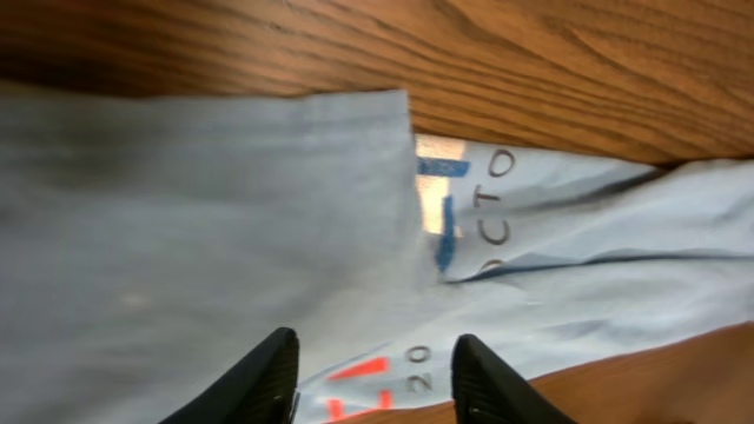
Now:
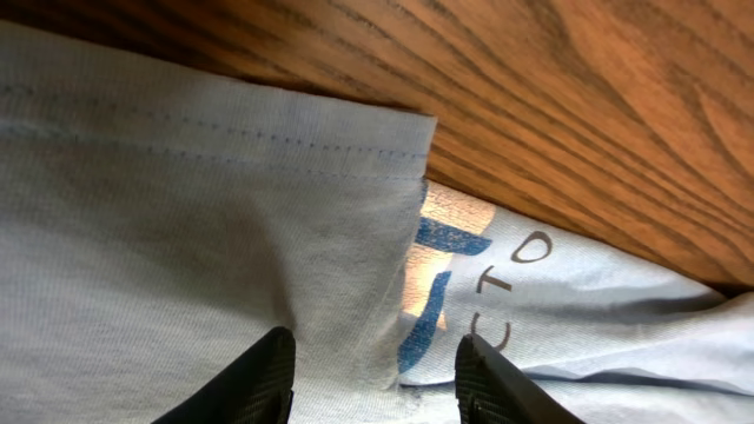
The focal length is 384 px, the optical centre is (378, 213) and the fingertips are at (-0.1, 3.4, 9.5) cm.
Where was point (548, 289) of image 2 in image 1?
[527, 193]
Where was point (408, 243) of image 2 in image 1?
[414, 177]
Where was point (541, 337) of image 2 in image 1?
[532, 224]
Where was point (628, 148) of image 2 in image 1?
[540, 78]
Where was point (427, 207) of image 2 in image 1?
[419, 149]
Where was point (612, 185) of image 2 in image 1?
[541, 106]
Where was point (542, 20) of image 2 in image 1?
[449, 15]
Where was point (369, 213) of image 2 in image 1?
[382, 162]
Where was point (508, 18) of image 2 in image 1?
[428, 20]
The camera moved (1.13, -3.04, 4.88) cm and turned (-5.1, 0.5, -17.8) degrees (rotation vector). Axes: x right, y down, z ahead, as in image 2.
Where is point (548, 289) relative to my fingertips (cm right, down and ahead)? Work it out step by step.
Same point in image 1: (527, 193)
Lens distortion: small
With the camera's turn undone = (527, 193) rotated by (5.1, -0.5, 17.8) degrees = (528, 205)
Shift in y = 205 − 289 = -84 px
Pixels from centre = 205 − 213 = -8 px
Depth = (focal length × move down − pixels from centre × move ahead) / shift = (384 × (-3.04) − (-8) × 4.88) / (-84) = (-1167.36 − (-39.04)) / (-84) = -1128.32 / (-84) = 13.4 cm
Right of the camera = (x − centre x) × depth / focal length = (548 − 378) × 13.4 / 384 = 5.9 cm
Down from the camera = (y − centre y) × depth / focal length = (289 − 213) × 13.4 / 384 = 2.7 cm
From the fingertips = (right, down, depth) − fingertips = (5.9, 2.7, 13.4) − (-0.1, 3.4, 9.5) = (6.0, -0.7, 3.9) cm
Between the fingers? no
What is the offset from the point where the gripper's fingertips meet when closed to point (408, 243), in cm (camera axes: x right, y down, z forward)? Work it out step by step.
Same point in image 1: (414, 177)
Lens distortion: small
With the camera's turn undone = (414, 177) rotated by (5.1, -0.5, 17.8) degrees = (426, 155)
Shift in y = 155 − 243 = -88 px
Pixels from centre = 155 − 213 = -58 px
Depth = (focal length × move down − pixels from centre × move ahead) / shift = (384 × (-3.04) − (-58) × 4.88) / (-88) = (-1167.36 − (-283.04)) / (-88) = -884.32 / (-88) = 10.0 cm
Right of the camera = (x − centre x) × depth / focal length = (408 − 378) × 10.0 / 384 = 0.8 cm
Down from the camera = (y − centre y) × depth / focal length = (243 − 213) × 10.0 / 384 = 0.8 cm
From the fingertips = (right, down, depth) − fingertips = (0.8, 0.8, 10.0) − (-0.1, 3.4, 9.5) = (0.9, -2.6, 0.5) cm
Between the fingers? no
